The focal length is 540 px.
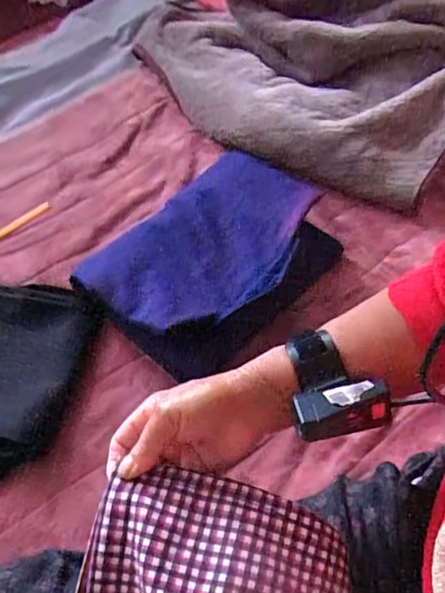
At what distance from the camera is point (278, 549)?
0.366m

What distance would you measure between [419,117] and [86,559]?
75.9 centimetres

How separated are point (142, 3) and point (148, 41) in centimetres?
18.1

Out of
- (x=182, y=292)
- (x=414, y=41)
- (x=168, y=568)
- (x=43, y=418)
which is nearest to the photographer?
(x=168, y=568)

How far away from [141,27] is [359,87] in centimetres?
45.5

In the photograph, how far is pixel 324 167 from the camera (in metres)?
0.846

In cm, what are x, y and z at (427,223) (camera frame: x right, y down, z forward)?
(30.4, -10.2, 82.4)

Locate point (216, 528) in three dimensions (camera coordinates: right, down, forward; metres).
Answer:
(-0.004, 0.170, 0.373)

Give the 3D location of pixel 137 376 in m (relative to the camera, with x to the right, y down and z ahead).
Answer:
(-0.111, 0.107, 0.702)

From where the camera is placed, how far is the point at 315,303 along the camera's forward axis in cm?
74.1

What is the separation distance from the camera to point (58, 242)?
841mm

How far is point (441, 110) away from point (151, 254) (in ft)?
1.569

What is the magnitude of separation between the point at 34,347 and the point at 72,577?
1.037ft

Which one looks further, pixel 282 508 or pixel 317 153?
pixel 317 153

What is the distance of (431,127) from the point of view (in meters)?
0.842

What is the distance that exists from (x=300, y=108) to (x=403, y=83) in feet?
0.630

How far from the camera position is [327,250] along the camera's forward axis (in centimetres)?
78.1

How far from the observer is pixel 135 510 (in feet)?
1.251

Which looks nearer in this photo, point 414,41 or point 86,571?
point 86,571

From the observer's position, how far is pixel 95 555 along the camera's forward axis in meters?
0.372

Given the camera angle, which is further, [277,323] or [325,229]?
[325,229]

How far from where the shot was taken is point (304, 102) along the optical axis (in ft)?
2.914

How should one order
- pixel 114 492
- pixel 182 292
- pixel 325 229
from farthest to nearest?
pixel 325 229, pixel 182 292, pixel 114 492
